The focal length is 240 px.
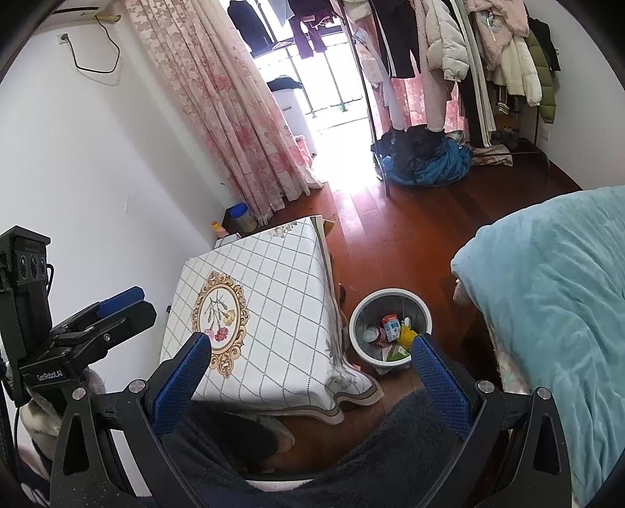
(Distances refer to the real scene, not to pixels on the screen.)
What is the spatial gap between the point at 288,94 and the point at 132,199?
57.64 inches

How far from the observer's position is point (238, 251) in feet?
2.700

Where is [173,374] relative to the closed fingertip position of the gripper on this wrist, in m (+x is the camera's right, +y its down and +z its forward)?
(-0.055, 0.006, -0.053)

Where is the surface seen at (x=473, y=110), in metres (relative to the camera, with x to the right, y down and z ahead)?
(0.889, -0.849, 0.880)

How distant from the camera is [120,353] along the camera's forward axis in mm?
639

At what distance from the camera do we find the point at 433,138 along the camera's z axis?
1122 mm

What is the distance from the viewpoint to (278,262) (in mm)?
717

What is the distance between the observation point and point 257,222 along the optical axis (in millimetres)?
1639

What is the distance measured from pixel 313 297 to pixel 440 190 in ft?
3.836

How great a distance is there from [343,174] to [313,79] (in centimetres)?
155.1

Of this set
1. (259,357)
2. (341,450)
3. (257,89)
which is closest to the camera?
(259,357)

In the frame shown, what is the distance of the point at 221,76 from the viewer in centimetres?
94.1

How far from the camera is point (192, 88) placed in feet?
2.991

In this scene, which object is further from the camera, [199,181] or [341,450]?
[199,181]

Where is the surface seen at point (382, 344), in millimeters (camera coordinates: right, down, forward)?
(255, 274, 794)

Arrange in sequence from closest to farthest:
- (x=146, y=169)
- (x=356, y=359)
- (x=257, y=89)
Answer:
(x=356, y=359)
(x=146, y=169)
(x=257, y=89)

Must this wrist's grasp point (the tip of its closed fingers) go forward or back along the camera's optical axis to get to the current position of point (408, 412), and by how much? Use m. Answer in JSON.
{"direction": "forward", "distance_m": 0.174}

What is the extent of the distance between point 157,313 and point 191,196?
82.1 cm

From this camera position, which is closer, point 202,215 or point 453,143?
point 453,143

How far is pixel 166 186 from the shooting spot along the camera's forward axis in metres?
1.142

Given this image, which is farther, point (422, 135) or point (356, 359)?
point (422, 135)

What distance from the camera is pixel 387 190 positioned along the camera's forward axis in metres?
1.352

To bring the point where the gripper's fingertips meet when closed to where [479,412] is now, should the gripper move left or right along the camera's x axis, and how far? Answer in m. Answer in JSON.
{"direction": "right", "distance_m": 0.055}

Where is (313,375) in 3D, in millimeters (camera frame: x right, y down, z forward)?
(6, 229, 473)

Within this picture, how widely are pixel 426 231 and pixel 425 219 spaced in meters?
0.089

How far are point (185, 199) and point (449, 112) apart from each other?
1895 mm

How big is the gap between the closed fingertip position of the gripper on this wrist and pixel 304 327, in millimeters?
436
